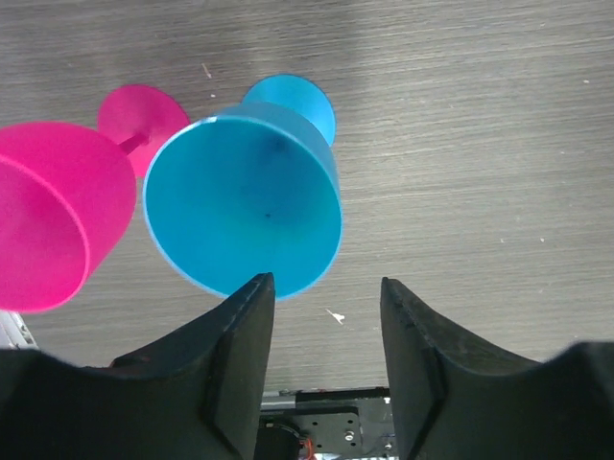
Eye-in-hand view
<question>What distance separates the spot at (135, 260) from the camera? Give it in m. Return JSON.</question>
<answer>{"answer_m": 0.389}</answer>
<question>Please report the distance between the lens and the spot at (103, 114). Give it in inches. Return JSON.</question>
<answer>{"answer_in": 12.8}</answer>
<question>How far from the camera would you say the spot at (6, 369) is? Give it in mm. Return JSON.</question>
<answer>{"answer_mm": 35}</answer>
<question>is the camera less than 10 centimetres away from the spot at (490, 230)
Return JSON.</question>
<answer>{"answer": false}</answer>
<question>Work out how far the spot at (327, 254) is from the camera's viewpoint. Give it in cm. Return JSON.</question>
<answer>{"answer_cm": 18.5}</answer>
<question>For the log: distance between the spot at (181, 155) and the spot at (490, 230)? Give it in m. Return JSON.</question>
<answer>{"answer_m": 0.267}</answer>
